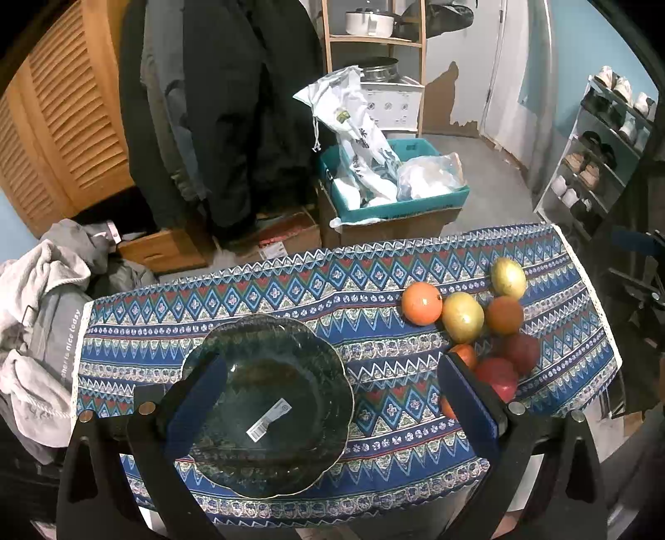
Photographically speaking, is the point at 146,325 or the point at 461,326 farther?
the point at 146,325

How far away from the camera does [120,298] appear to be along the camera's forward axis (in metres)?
0.38

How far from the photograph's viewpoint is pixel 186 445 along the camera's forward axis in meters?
0.07

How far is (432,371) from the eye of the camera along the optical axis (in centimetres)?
32.5

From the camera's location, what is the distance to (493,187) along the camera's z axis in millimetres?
1155

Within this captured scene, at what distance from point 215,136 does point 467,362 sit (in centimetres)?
56.5

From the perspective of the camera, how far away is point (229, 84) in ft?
1.13

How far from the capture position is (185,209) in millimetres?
553

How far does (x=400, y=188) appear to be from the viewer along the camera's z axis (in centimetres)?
57.8

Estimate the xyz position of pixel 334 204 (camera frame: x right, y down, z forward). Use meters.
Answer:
(0.009, -0.176, 0.575)

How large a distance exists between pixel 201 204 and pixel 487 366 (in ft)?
2.25

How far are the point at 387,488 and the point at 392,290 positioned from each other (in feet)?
0.95

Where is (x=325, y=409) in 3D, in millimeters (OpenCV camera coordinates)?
(-7, 166, 297)

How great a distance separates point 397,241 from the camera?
432 millimetres

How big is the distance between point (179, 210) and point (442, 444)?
717 mm

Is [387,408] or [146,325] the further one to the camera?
[146,325]

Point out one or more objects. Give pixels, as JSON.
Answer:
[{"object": "glass bowl", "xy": [270, 403]}]

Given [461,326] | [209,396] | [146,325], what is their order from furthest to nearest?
[146,325] > [461,326] > [209,396]
